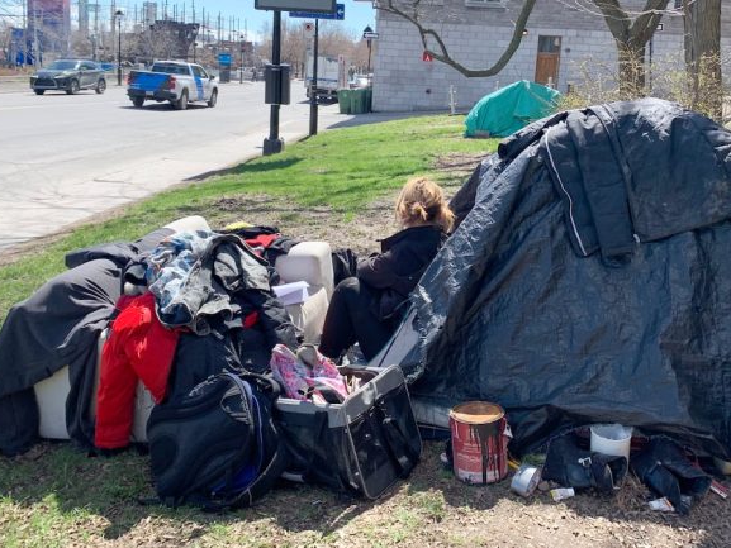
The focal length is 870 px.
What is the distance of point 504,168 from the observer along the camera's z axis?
15.0 ft

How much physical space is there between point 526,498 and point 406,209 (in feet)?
5.90

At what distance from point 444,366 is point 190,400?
4.26 ft

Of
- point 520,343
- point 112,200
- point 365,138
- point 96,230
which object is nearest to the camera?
point 520,343

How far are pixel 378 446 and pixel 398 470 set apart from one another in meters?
0.17

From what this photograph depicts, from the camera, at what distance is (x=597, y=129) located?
427cm

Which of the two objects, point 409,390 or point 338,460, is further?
point 409,390

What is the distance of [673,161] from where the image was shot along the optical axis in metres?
4.17

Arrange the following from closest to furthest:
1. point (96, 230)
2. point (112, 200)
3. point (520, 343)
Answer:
point (520, 343) → point (96, 230) → point (112, 200)

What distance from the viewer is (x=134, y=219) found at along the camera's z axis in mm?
9670

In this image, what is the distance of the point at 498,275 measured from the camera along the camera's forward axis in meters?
4.27

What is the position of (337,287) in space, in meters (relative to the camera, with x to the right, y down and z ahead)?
(-0.16, 0.08, 4.89)

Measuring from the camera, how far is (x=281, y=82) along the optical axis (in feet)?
52.4

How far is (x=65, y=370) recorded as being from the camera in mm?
4175

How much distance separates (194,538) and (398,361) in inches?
54.5

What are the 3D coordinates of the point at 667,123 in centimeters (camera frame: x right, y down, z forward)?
(149, -74, 424)

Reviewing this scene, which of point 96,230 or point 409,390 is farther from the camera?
point 96,230

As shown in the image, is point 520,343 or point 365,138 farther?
point 365,138

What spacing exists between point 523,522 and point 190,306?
1726 millimetres

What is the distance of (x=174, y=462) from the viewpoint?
12.0 ft

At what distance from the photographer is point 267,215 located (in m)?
9.33

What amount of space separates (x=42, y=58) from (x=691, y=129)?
8088 centimetres

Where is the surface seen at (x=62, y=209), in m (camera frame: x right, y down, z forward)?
(-3.86, -0.82, 11.16)
